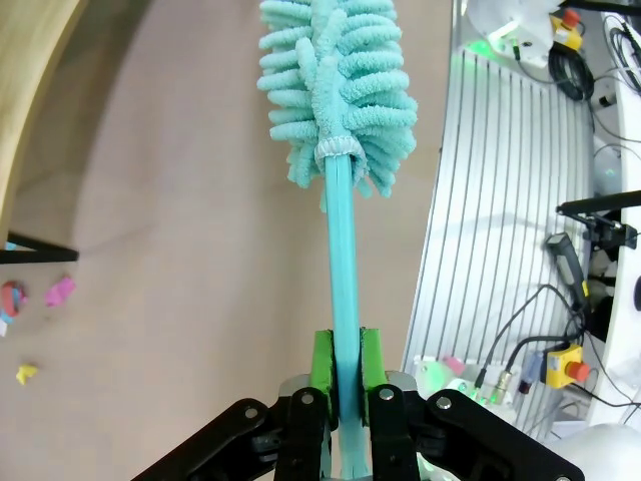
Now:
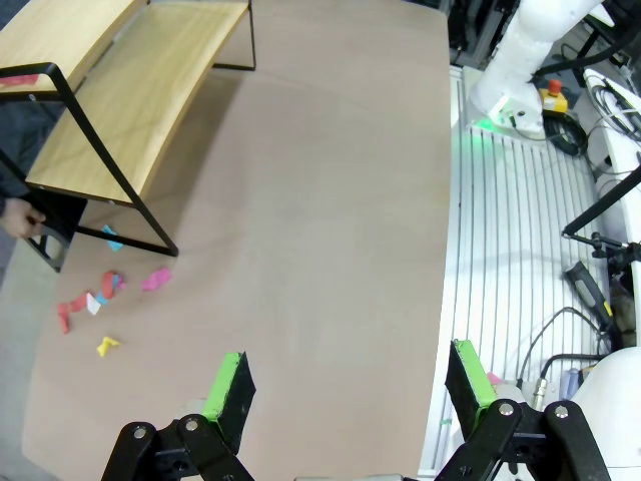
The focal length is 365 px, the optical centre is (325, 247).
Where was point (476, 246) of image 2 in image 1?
[454, 205]
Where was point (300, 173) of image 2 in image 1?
[234, 129]
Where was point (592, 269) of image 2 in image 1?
[576, 238]
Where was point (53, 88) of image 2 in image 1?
out of view
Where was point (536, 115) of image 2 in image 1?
[543, 48]
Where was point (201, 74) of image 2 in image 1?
[72, 12]
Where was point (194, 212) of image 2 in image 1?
[93, 195]
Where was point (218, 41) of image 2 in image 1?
out of view
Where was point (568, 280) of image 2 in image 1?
[550, 251]
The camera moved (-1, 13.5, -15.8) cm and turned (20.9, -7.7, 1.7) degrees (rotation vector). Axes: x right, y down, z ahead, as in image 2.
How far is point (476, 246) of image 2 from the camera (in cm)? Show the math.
In image 1: (454, 205)
Lens distortion: too large to triangulate
Depth ≈ 71.2 cm
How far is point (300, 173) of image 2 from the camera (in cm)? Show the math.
In image 1: (234, 129)
Lens distortion: too large to triangulate
Depth ≈ 57.2 cm
